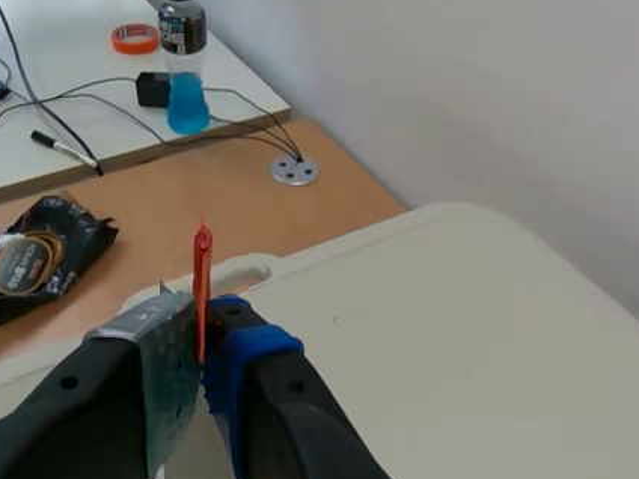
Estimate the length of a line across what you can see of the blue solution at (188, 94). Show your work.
True span ≈ 9.1 cm
Edge pixels: (188, 73), (188, 133)
Span in the image = 133 - 73 = 60 px
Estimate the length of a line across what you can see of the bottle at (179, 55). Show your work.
True span ≈ 5.4 cm
Edge pixels: (166, 57), (203, 54)
Span in the image = √((203 - 166)² + (57 - 54)²) = 37 px
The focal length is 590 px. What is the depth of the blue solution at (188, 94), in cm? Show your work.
Distance = focal length · true span / span in the image = 590 · 9.1 / 60 = 89.5 cm
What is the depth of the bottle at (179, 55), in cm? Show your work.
Distance = focal length · true span / span in the image = 590 · 5.4 / 37 = 86.1 cm
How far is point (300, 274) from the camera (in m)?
0.459
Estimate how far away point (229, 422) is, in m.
0.108
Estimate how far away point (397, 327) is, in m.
0.429
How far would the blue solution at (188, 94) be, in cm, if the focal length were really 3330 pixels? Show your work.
Distance = focal length · true span / span in the image = 3330 · 9.1 / 60 = 505.1 cm
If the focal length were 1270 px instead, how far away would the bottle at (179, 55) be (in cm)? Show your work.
Distance = focal length · true span / span in the image = 1270 · 5.4 / 37 = 185.4 cm
